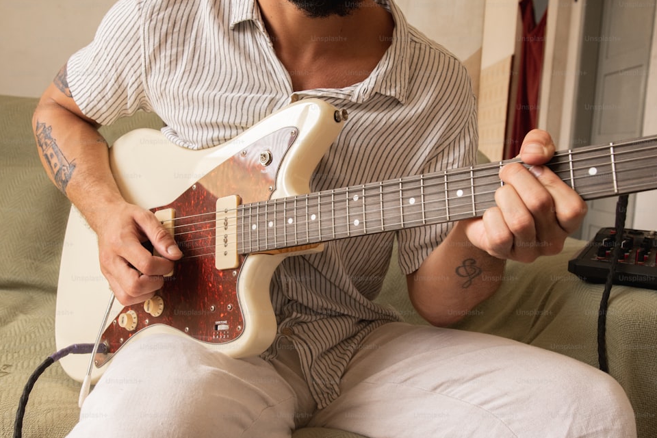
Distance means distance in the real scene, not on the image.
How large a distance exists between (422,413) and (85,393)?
506 mm

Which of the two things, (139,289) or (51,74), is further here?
(51,74)

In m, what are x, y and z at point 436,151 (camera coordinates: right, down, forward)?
(0.19, -0.12, 0.86)

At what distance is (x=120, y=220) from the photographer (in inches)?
31.4

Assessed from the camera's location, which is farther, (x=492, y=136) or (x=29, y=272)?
(x=492, y=136)

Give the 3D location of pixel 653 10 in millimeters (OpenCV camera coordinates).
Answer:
(1312, -842, 2030)

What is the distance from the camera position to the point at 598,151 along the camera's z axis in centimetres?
49

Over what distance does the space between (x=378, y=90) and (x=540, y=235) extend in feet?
1.26

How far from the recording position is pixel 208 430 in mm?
560

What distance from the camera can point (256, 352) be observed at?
0.70 metres

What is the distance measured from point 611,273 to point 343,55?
569 mm

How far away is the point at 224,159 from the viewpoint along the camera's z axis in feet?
2.55

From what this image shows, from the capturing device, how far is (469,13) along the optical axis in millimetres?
1926

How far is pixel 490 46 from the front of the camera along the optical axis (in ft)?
7.20

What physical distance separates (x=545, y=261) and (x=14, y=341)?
1068 mm

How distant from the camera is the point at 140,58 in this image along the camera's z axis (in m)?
0.89

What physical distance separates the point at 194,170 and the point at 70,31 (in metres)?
1.50

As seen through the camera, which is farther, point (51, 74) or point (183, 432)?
point (51, 74)

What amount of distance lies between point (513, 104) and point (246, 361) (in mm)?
2181

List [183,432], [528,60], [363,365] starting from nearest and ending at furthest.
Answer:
[183,432], [363,365], [528,60]

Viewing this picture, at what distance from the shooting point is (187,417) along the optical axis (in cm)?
55

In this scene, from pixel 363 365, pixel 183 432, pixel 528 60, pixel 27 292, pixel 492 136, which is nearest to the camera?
pixel 183 432

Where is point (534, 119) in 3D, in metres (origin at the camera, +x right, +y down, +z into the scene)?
(1.12, -0.54, 2.73)
